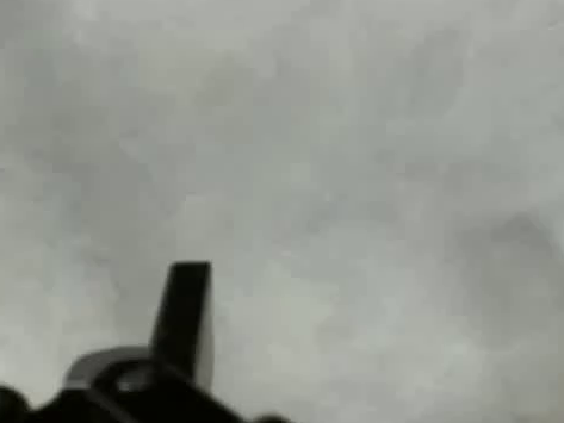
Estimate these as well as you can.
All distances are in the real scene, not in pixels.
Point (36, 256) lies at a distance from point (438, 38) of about 28 cm.
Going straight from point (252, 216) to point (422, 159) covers 10 cm.
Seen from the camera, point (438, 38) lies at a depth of 47 cm.
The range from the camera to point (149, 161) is 51 cm.
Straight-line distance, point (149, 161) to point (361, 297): 15 cm.
